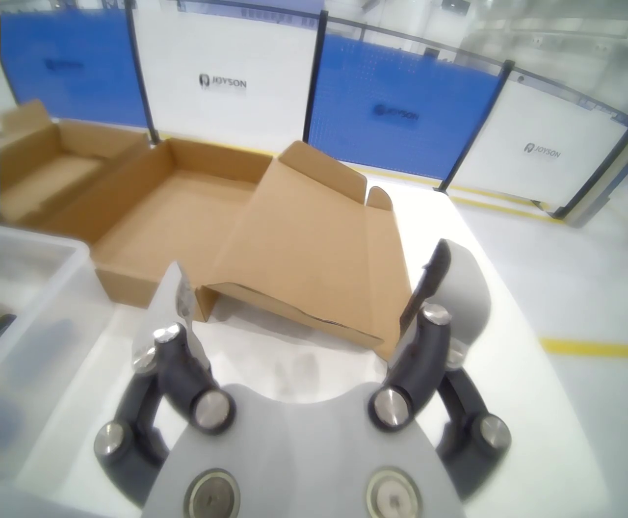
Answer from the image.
In camera coordinates, the tabletop near <465, 235> has a depth of 0.5 m.
In this image, the depth of the surface at <487, 143> is roughly 2.3 m.
Subtracting the depth of the surface at <73, 484> from that of the surface at <494, 180> gives 2.4 m.
Judging by eye, the surface at <278, 116> is 2.1 m from the camera.
Between the surface at <179, 331> and the surface at <219, 445>, the object deeper in the scene is the surface at <179, 331>.
The distance between the lens and the surface at <364, 117> is 2.1 m.
distance from the surface at <179, 331> to the tabletop near <465, 235> is roughly 0.6 m
